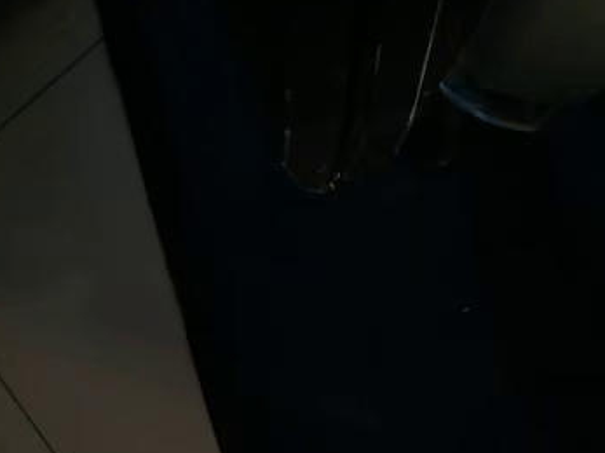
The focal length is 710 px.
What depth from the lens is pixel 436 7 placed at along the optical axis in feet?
0.226

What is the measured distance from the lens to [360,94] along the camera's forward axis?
8.0 centimetres

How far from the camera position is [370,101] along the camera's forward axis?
8.2 centimetres

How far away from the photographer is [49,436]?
2.492ft

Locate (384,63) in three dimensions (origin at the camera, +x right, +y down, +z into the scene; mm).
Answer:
(9, -17, 75)

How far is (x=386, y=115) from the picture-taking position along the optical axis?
0.277ft

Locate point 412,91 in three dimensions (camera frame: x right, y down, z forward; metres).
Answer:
(0.012, -0.015, 0.080)

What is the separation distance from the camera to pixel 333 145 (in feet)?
0.296

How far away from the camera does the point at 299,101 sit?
8.2 centimetres

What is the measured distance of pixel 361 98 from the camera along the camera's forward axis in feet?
0.265

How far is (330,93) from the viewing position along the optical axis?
0.262ft
